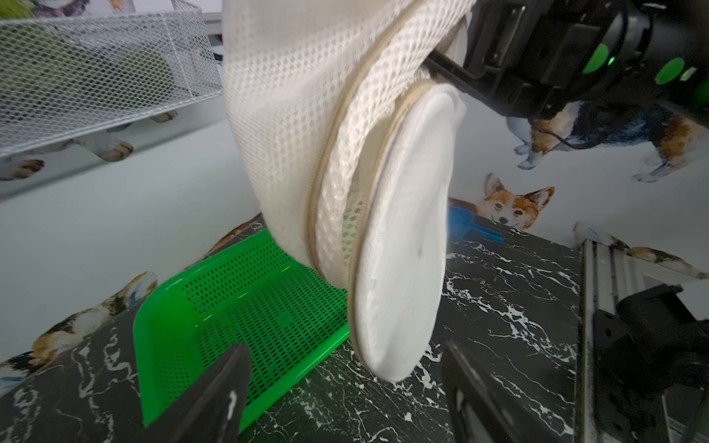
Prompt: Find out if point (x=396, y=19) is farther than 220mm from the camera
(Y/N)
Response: N

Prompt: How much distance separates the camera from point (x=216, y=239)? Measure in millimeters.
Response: About 635mm

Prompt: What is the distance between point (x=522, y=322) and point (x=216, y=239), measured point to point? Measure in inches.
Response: About 27.1in

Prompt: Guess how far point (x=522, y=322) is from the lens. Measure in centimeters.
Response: About 44.8cm

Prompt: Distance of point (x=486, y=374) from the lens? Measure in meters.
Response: About 0.078m

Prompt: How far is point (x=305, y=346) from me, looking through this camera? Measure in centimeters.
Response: About 42.2cm

